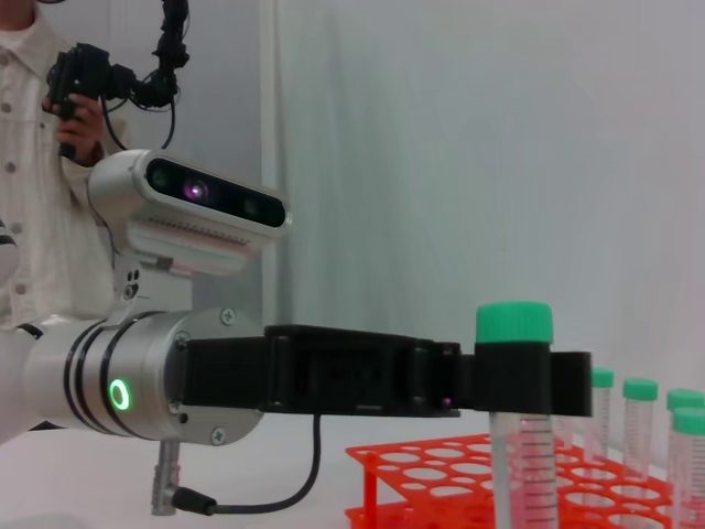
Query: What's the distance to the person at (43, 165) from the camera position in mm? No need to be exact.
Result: 964 mm
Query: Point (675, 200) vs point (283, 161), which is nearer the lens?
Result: point (675, 200)
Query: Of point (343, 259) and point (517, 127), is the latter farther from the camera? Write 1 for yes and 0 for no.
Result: 0
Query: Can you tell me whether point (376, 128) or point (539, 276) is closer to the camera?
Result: point (539, 276)
